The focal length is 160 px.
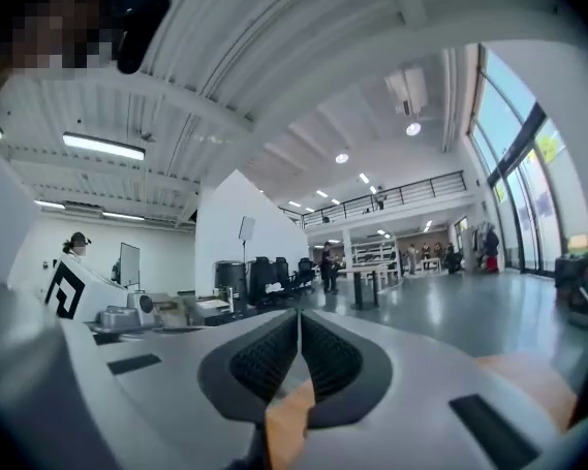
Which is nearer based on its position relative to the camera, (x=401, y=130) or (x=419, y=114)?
(x=419, y=114)

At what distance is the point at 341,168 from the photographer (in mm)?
6696

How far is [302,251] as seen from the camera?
592.0cm

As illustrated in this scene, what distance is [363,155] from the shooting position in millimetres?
6079

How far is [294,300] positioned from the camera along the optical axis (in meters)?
4.054

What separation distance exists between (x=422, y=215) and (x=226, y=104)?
6.924 metres

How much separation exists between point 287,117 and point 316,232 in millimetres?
5950

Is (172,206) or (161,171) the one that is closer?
(161,171)

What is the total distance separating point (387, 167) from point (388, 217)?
7.122 feet

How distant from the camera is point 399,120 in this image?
4119 mm

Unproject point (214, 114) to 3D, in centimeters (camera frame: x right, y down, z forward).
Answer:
(-88.7, -132.9, 136.6)

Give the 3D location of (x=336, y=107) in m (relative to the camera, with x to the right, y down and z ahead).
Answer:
(1.309, -4.049, 4.045)

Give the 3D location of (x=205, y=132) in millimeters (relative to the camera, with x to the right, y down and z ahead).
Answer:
(-1224, -1395, 1756)

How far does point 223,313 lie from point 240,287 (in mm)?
1853

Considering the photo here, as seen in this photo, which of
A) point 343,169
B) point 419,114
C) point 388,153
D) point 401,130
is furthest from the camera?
point 343,169

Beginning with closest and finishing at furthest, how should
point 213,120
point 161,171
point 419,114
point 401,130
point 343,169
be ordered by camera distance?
point 213,120
point 161,171
point 419,114
point 401,130
point 343,169

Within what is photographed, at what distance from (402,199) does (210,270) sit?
6.990m

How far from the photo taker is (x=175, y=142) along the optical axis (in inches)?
70.35

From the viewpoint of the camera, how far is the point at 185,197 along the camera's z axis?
364.9 cm

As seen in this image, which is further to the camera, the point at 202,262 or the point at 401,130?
the point at 401,130

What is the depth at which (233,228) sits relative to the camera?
3355 mm

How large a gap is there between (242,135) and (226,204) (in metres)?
1.816

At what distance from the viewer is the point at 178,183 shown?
2.737 metres
